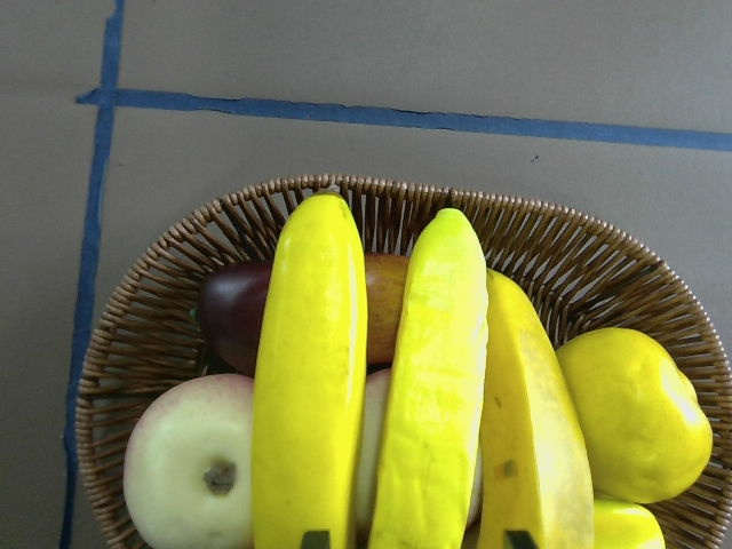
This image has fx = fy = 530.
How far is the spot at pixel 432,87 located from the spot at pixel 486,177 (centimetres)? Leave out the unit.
6.0

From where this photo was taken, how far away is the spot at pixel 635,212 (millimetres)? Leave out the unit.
299

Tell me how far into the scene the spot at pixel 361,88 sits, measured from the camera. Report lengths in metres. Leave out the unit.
0.299

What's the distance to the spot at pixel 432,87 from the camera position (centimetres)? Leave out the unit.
30.0

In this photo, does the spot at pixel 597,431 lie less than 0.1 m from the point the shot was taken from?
no

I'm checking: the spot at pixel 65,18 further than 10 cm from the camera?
yes

